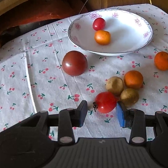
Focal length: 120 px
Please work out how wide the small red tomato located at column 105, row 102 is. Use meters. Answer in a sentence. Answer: The real-world width of the small red tomato located at column 105, row 102 is close to 0.027 meters.
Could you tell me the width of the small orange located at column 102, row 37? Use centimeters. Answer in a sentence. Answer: For the small orange located at column 102, row 37, the width is 3.3 centimeters.
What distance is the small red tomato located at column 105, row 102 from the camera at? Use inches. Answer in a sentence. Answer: The small red tomato located at column 105, row 102 has a depth from the camera of 5.8 inches.
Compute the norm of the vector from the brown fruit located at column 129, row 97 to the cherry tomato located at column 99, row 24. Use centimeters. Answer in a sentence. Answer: Measured in 3D, the distance from the brown fruit located at column 129, row 97 to the cherry tomato located at column 99, row 24 is 18.7 centimeters.
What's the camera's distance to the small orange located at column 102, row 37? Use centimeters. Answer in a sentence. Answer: Along the camera's viewing axis, the small orange located at column 102, row 37 is 23.1 centimeters out.
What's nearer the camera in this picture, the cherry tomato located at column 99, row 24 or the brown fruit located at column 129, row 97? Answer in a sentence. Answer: In the comparison between the cherry tomato located at column 99, row 24 and the brown fruit located at column 129, row 97, the closer to the camera is the brown fruit.
